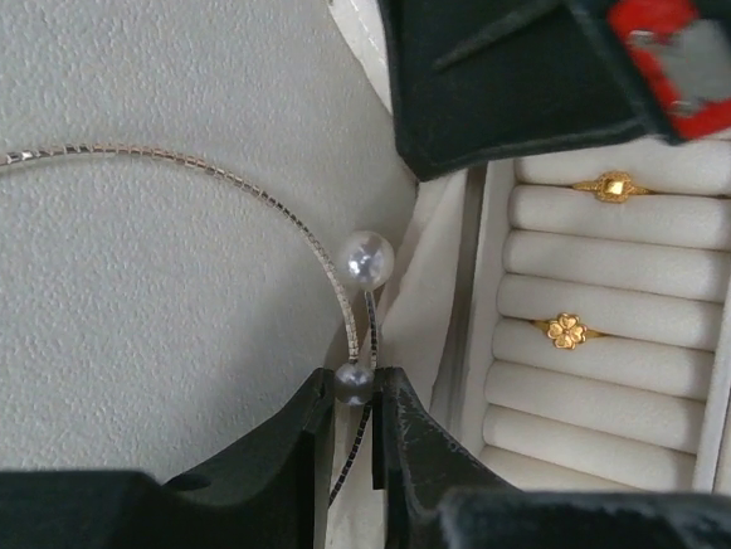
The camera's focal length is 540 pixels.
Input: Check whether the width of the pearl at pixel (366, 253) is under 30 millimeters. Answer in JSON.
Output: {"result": true}
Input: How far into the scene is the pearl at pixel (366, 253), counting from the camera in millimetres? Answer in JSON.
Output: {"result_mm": 143}
